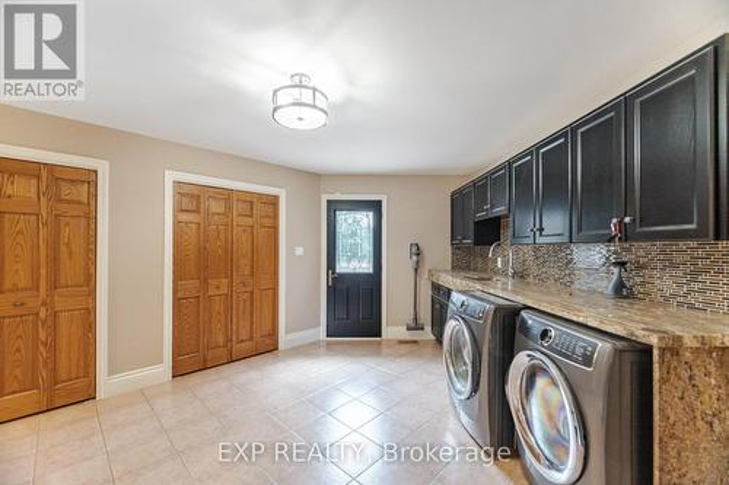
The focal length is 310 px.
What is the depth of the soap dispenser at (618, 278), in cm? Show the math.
Edges: (618, 259), (618, 297)
True size ≈ 24.9 cm
Apparent size = 297 - 259 = 38 px
Distance from the camera = focal length * true size / apparent size = 310 * 24.9 / 38 = 203.1 cm
